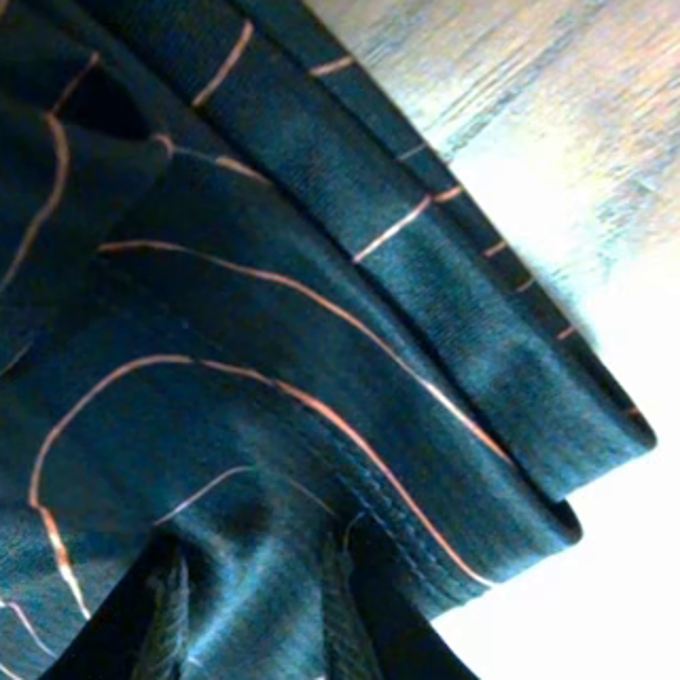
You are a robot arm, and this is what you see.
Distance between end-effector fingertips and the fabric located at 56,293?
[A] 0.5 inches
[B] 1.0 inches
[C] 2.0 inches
[C] 2.0 inches
